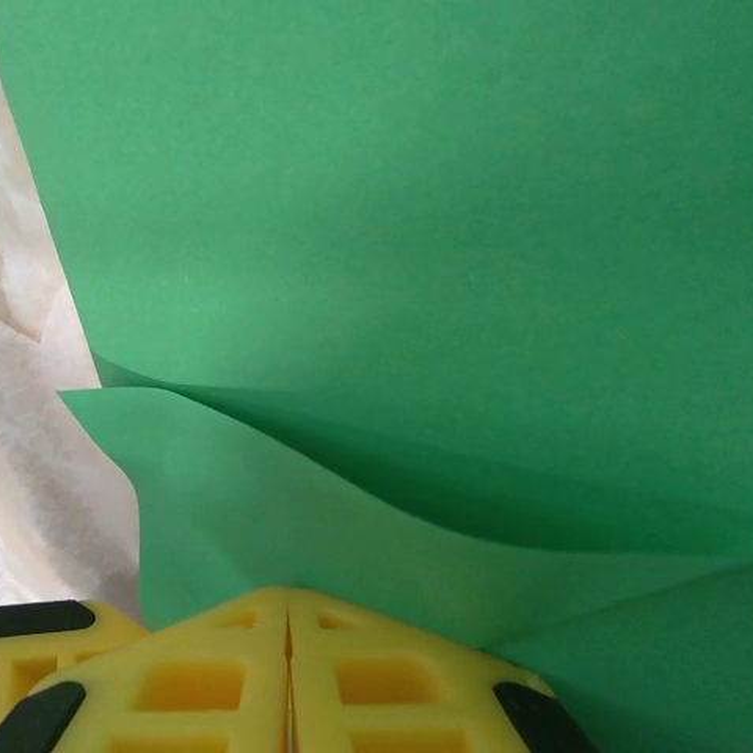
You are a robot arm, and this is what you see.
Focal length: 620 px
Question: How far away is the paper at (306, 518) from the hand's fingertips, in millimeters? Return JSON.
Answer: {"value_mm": 23}

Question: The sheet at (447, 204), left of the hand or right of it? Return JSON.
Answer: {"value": "right"}

